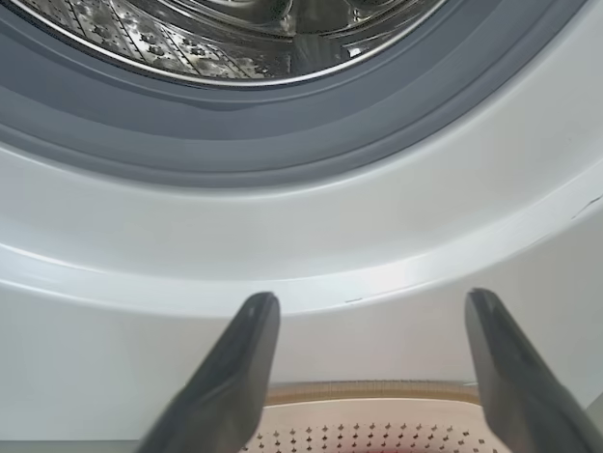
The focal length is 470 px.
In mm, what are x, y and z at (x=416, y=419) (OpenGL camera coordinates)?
(84, -141, -333)

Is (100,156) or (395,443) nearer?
(100,156)

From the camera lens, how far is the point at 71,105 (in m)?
0.220

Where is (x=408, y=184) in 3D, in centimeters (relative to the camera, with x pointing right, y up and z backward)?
(5.0, 1.9, -21.1)

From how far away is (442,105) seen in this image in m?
0.172

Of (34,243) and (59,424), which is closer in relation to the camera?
(34,243)

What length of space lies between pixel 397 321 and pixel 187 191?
0.134 m

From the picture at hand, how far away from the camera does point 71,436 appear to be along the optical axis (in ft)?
1.314

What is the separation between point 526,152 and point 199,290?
18.2 cm

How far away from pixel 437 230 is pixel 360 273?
0.162ft

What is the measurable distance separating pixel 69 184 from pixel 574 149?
8.56 inches

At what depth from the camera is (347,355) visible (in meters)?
0.297

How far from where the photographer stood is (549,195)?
7.92 inches

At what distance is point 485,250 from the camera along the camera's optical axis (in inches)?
8.78

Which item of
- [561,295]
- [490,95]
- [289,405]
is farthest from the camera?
[289,405]

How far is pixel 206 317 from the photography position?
0.269 metres

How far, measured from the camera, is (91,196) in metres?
0.222

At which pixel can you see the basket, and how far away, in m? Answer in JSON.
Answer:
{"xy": [352, 441], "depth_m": 0.354}
